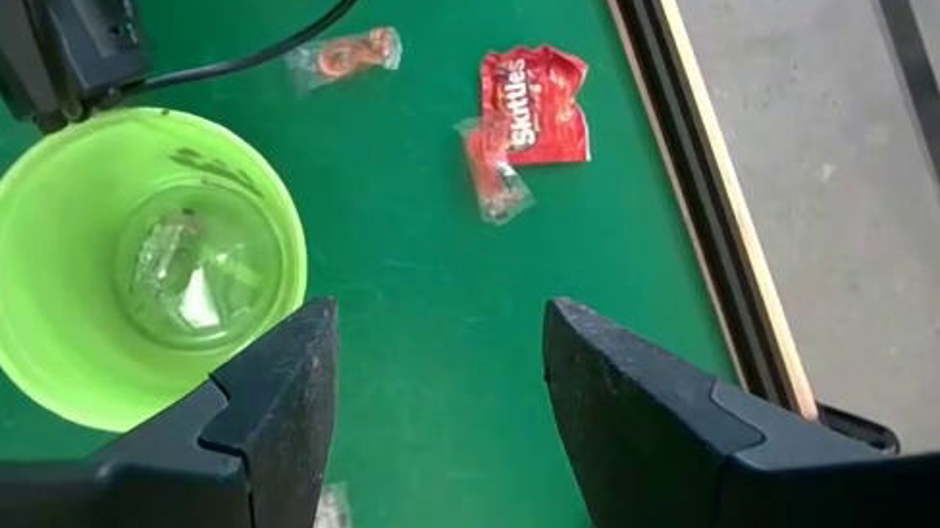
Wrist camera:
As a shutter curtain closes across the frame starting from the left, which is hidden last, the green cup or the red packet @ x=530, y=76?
the red packet
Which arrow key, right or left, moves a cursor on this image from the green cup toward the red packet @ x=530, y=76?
right
